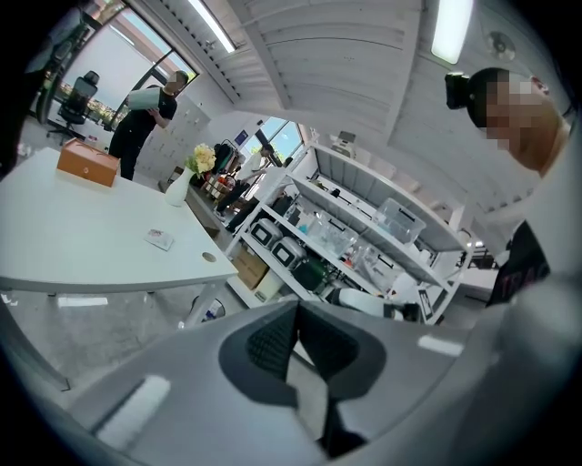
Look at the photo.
[request] Looking at this photo, would you say the point at (220,273) is nearer to the camera than the point at (250,131)? (yes/no)
[reply] Yes
[request] Which is nearer in depth, the point at (231,124) or the point at (339,192)?
[reply] point at (339,192)
[request] Which one is less deep in the scene, the point at (385,157) or the point at (337,223)?
[reply] point at (337,223)
